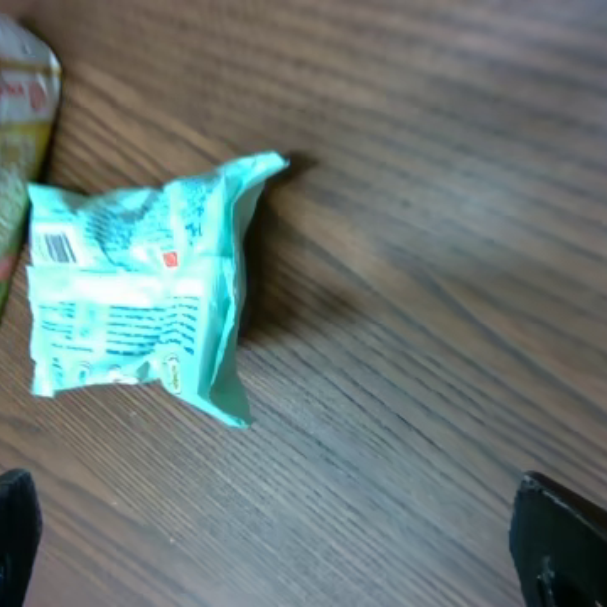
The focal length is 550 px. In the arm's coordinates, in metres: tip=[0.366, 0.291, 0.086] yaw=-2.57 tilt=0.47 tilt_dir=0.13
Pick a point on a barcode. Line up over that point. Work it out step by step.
Barcode: pixel (59, 245)
Spot straight below the gripper: (393, 350)
Offset right in the picture ~ -0.121 m
Offset up in the picture ~ 0.029 m
Picture right, in the arm's axes = (cos(yaw), sin(yaw)) = (cos(-2.57), sin(-2.57)) = (-0.841, -0.541)
Picture up, in the arm's axes = (-sin(yaw), cos(yaw)) = (0.541, -0.841)
Move = offset right * picture right + offset up * picture up = -0.121 * (-0.841, -0.541) + 0.029 * (0.541, -0.841) = (0.117, 0.041) m
Goal = tip + move = (0.366, 0.291) + (0.117, 0.041) = (0.483, 0.332) m
Distance to move = sqrt(0.117**2 + 0.041**2) = 0.124 m
Lined up before moving (within 0.02 m)? 0.124 >= 0.02, so no
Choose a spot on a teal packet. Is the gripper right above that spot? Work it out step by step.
Teal packet: pixel (137, 263)
Spot straight below the gripper: (393, 350)
Offset right in the picture ~ -0.084 m
Offset up in the picture ~ 0.024 m
Picture right, in the arm's axes = (cos(yaw), sin(yaw)) = (cos(-2.57), sin(-2.57)) = (-0.841, -0.541)
Picture up, in the arm's axes = (-sin(yaw), cos(yaw)) = (0.541, -0.841)
Move = offset right * picture right + offset up * picture up = -0.084 * (-0.841, -0.541) + 0.024 * (0.541, -0.841) = (0.084, 0.025) m
Goal = tip + move = (0.366, 0.291) + (0.084, 0.025) = (0.450, 0.316) m
Distance to move = sqrt(0.084**2 + 0.025**2) = 0.088 m
Lined up (within 0.02 m)? 0.088 >= 0.02, so no
